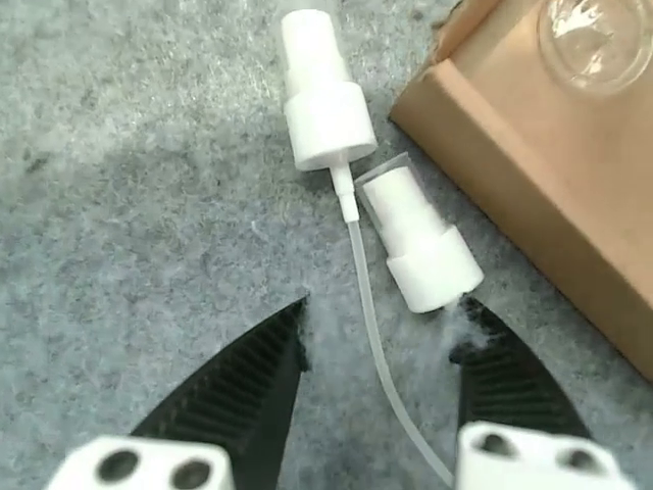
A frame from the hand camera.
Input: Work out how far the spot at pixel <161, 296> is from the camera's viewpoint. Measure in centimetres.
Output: Maybe 13.4cm.
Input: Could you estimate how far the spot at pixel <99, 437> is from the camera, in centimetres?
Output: 13.1cm.
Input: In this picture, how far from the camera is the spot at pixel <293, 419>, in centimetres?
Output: The camera is 14.0cm from the spot at pixel <293, 419>.
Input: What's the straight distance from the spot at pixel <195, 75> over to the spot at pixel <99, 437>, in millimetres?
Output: That's roughly 108mm.
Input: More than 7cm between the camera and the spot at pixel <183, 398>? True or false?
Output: true
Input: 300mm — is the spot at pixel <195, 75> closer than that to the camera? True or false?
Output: true
